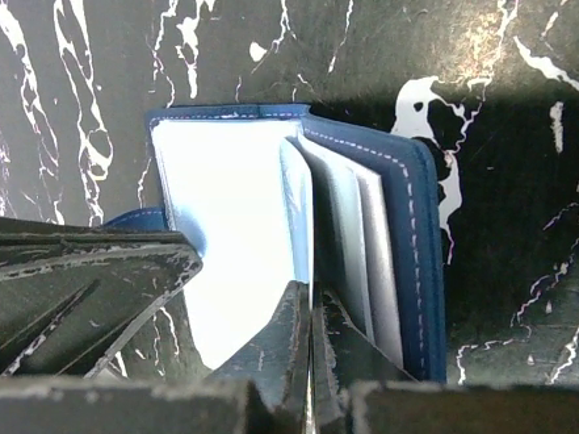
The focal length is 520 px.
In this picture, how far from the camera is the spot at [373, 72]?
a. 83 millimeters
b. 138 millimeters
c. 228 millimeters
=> b
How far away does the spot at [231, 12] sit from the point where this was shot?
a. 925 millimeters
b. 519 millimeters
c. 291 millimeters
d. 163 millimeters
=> d
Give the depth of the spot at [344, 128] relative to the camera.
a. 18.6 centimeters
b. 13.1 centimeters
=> b
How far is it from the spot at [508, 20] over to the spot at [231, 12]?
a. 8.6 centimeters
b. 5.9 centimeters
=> a
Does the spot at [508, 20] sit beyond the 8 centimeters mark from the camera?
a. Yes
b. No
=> a
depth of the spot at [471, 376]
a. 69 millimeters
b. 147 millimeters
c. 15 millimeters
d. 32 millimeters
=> b
